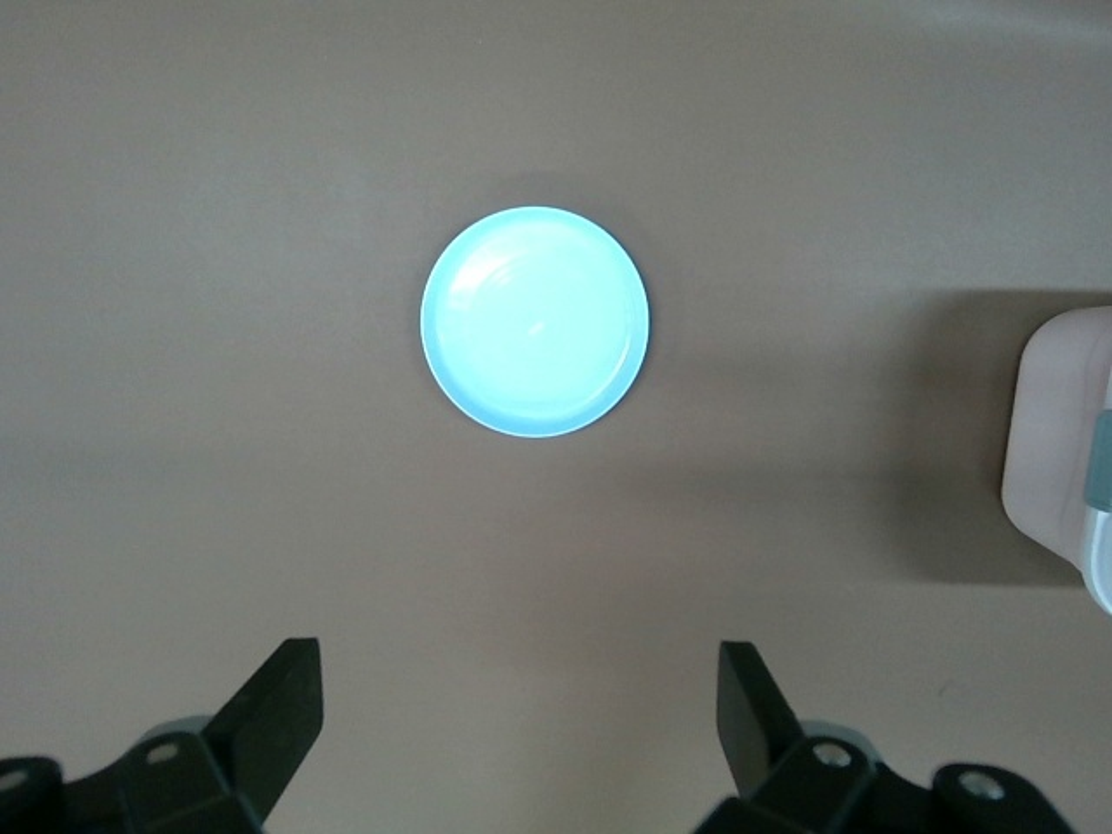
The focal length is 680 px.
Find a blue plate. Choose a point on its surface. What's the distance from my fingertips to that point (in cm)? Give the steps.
Where the fingertips would meet: at (519, 679), depth ≈ 16.4 cm
Blue plate: at (536, 320), depth ≈ 56.0 cm
Forward = object depth - fingertip depth = 56.0 - 16.4 = 39.6 cm
Right of the fingertips ≈ -1.1 cm
Down from the fingertips ≈ -14.8 cm
Distance = sqrt(forward^2 + right^2 + down^2) = sqrt(39.6^2 + (-1.1)^2 + (-14.8)^2) = 42.3 cm
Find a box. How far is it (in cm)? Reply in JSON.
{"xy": [1060, 452], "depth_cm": 48.8}
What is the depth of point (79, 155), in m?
0.549
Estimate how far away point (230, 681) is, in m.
0.628
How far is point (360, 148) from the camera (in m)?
0.543
